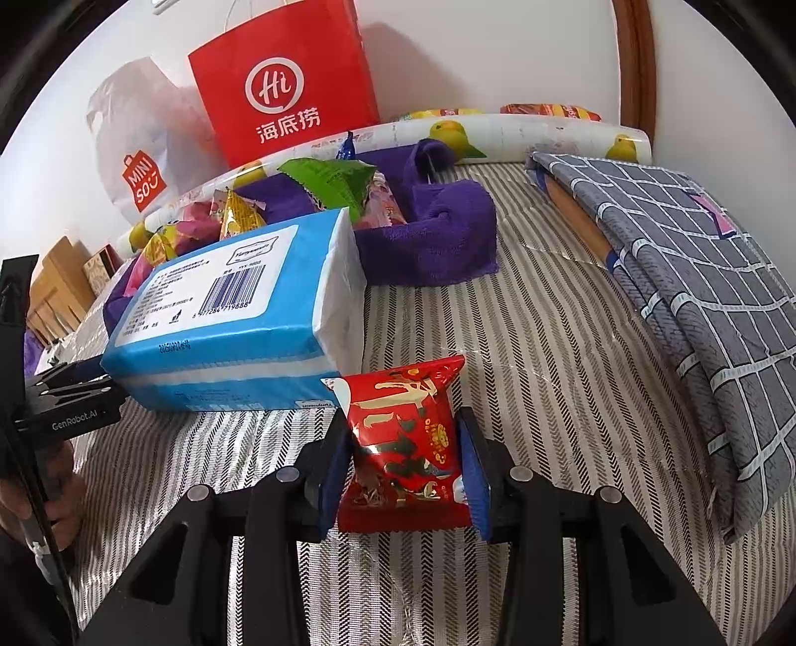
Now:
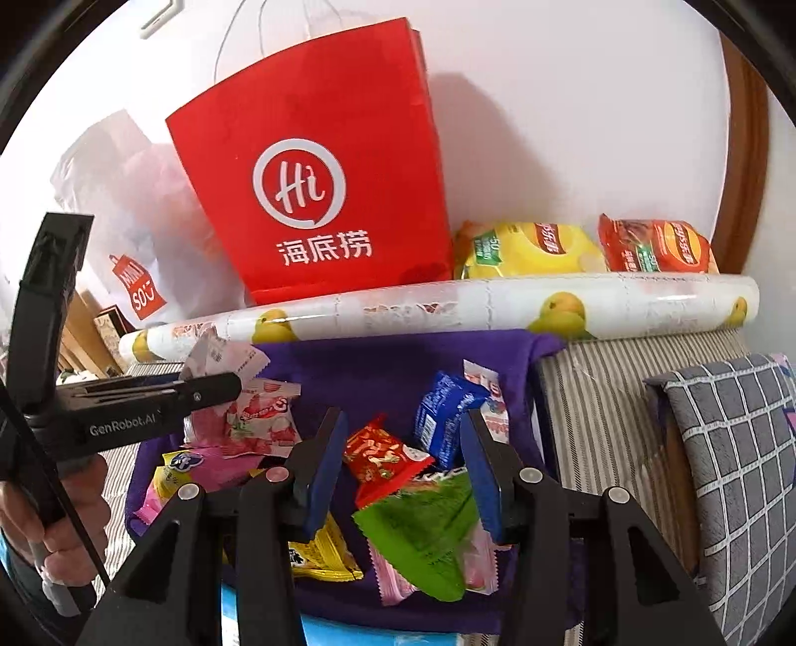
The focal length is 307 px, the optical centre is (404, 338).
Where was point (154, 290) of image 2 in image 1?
[158, 178]
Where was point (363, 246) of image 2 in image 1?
[314, 118]
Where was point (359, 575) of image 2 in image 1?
hidden
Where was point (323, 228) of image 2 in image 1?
[288, 110]
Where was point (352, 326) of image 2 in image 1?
[304, 157]
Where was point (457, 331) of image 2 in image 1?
[374, 150]
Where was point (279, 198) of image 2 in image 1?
[261, 94]
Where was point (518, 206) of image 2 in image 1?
[434, 106]
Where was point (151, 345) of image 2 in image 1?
[148, 225]
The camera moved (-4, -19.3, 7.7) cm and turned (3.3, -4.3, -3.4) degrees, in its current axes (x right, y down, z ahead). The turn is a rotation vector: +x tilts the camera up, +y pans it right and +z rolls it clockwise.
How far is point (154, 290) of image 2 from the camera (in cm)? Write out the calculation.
Same point in image 1: (158, 178)
Lens distortion: too large to triangulate
Depth ~ 27.4 cm
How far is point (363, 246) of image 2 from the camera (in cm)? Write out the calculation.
Same point in image 1: (314, 118)
Lens distortion: too large to triangulate
Depth ~ 25.8 cm
